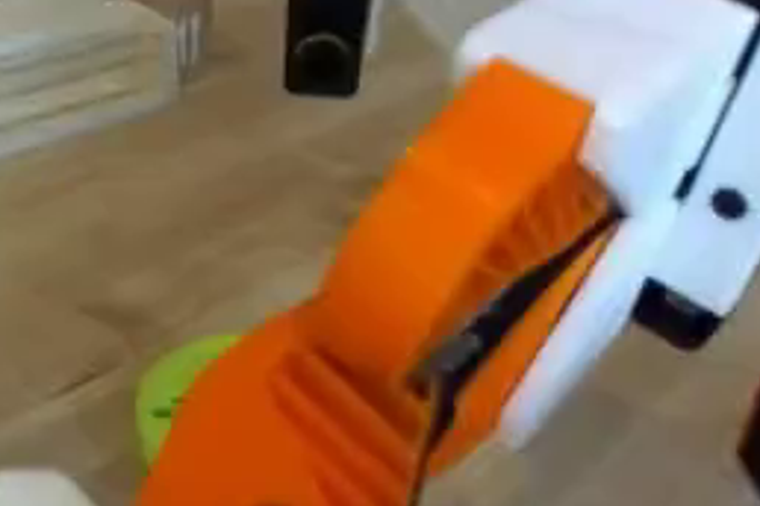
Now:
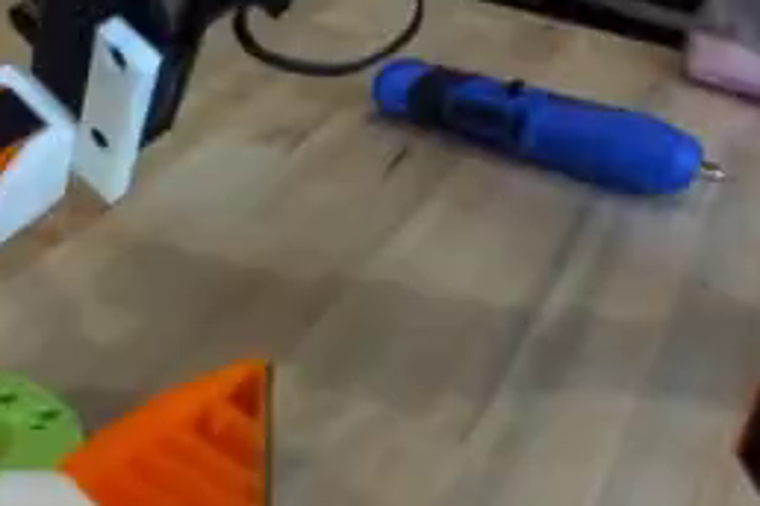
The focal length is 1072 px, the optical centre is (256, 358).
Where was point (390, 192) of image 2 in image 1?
hidden
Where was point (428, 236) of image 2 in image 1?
hidden
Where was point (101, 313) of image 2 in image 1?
hidden
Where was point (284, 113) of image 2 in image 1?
hidden
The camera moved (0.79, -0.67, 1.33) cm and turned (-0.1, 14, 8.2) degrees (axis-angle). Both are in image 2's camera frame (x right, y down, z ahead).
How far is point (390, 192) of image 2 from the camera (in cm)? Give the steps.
Same point in image 1: hidden, so can't triangulate
Estimated depth ≈ 62.3 cm
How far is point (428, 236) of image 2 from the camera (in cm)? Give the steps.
Same point in image 1: hidden, so can't triangulate
Estimated depth ≈ 58.5 cm
